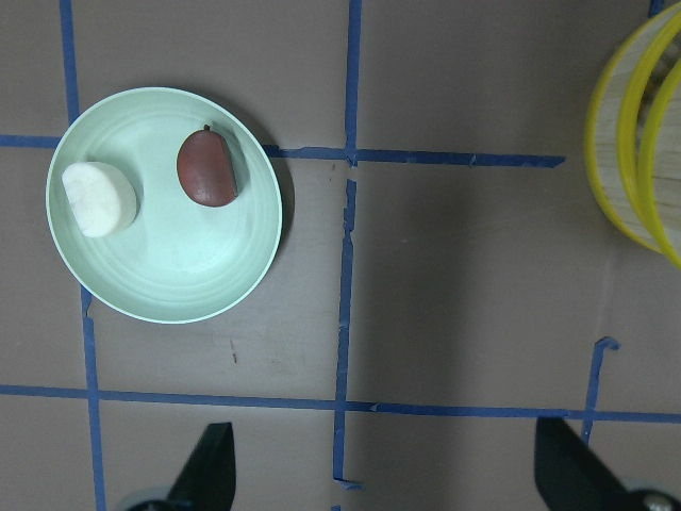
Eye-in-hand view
The straight-line distance between the surface at x=385, y=381 and the surface at x=486, y=398 is 9.9 cm.
The surface at x=168, y=490 is at a depth of 50.3 cm.
The estimated depth of the surface at x=385, y=381 from the camera is 47.4 cm.
The surface at x=650, y=313 lies at roughly 45.4 cm from the camera.
In this image, the depth of the surface at x=270, y=124 is roughly 42.5 cm.
Looking through the camera, the surface at x=486, y=398 is about 47.5 cm away.
Measured from the camera, the surface at x=151, y=219 is 44.1 cm away.
The estimated depth of the surface at x=517, y=106 from the camera is 41.8 cm.
